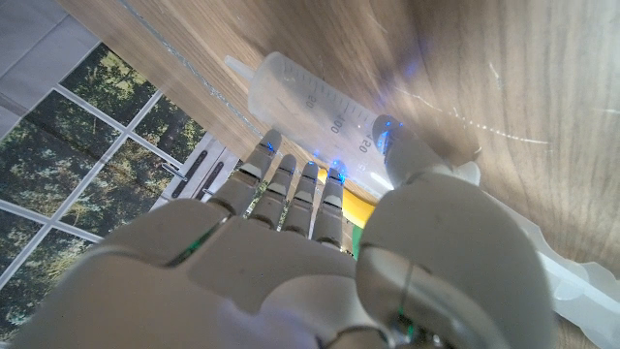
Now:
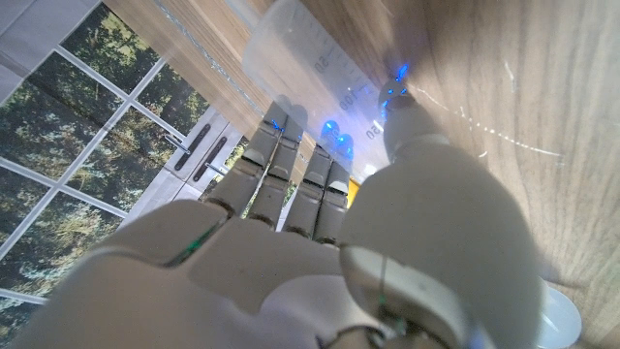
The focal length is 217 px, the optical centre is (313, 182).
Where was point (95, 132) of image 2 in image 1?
[91, 165]
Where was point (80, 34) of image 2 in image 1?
[80, 72]
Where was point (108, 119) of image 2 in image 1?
[105, 152]
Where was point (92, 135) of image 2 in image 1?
[88, 168]
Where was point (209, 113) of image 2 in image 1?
[206, 140]
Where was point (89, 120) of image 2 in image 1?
[86, 154]
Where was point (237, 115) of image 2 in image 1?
[234, 139]
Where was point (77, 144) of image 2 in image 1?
[73, 179]
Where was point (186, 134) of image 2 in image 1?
[183, 161]
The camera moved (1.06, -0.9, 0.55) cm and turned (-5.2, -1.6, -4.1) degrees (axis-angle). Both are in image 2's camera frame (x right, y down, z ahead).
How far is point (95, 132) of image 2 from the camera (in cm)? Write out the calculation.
Match in image 1: (91, 165)
Lens distortion: small
Without the rotation = (91, 165) rotated by (5.2, 1.6, 4.1) degrees = (102, 130)
Parallax in x = 102 - 95 = 7 px, too small to triangulate
Depth ≈ 42.0 cm
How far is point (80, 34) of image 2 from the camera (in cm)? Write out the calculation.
Match in image 1: (80, 72)
Lens distortion: small, but non-square pixels can throw off triangulation
Depth ≈ 38.7 cm
